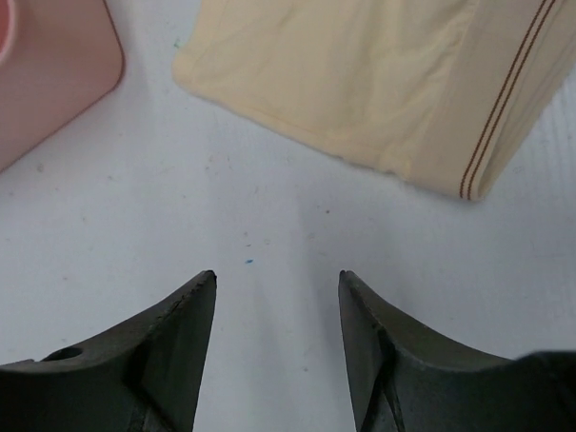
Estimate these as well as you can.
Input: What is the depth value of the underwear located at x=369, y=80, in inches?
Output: About 8.1 in.
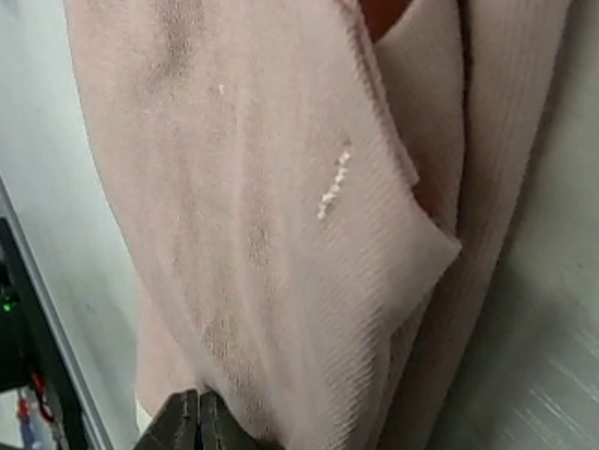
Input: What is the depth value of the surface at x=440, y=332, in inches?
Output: About 3.4 in.
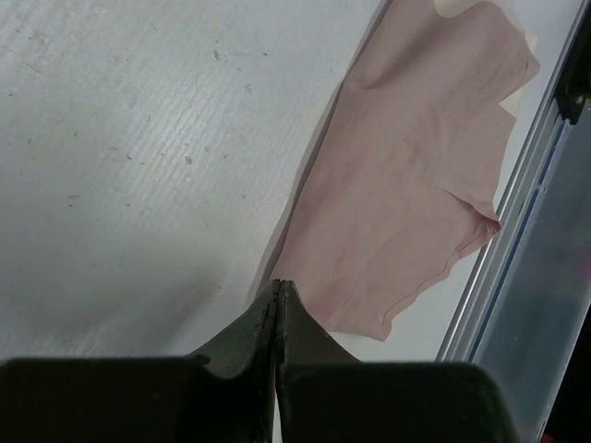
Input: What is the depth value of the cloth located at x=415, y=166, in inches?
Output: About 9.5 in.
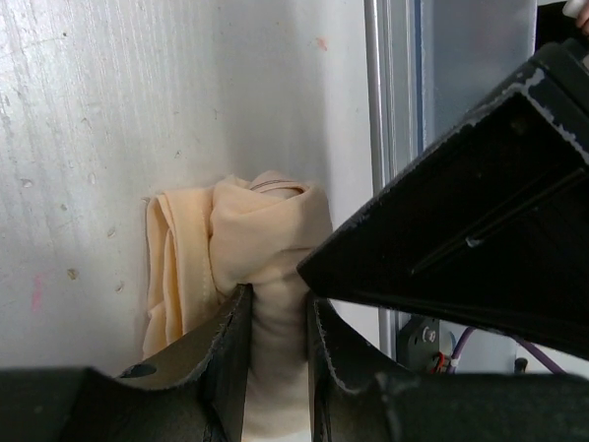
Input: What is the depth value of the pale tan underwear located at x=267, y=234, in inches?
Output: About 4.9 in.
